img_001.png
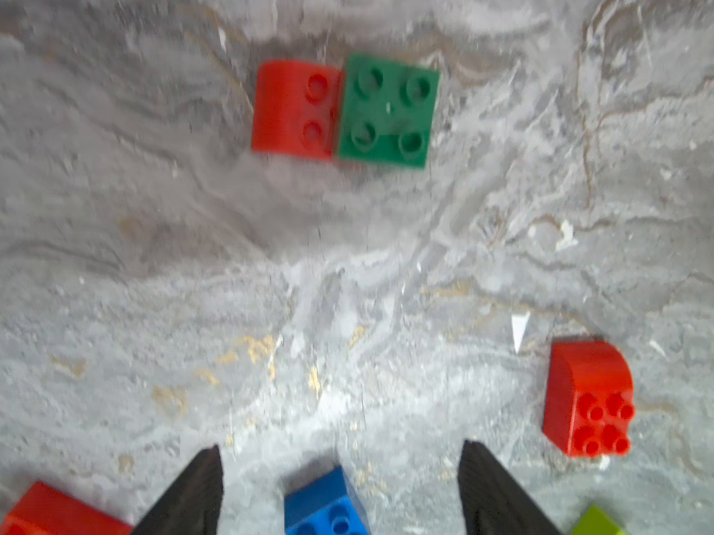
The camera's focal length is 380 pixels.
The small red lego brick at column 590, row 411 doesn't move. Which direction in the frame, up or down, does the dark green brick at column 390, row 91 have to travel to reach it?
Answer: down
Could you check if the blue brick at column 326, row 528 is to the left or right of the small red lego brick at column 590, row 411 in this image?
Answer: left
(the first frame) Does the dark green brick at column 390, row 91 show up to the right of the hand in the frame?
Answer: yep
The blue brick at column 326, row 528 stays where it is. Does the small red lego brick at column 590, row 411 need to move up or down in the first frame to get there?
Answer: down
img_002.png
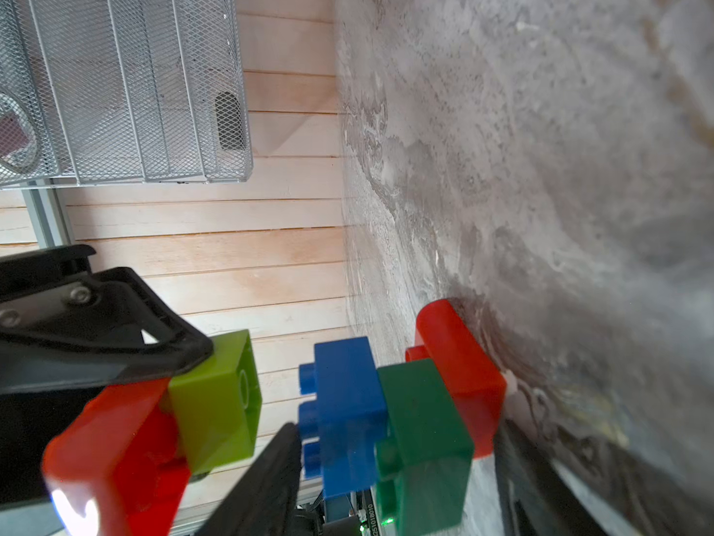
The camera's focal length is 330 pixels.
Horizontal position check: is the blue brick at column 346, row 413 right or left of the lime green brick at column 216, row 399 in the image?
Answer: right
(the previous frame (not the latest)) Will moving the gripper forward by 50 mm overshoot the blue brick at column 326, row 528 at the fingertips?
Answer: yep
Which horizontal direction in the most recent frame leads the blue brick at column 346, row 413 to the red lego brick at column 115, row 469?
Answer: left
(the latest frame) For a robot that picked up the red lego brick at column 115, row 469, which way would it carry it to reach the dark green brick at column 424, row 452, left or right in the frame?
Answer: right
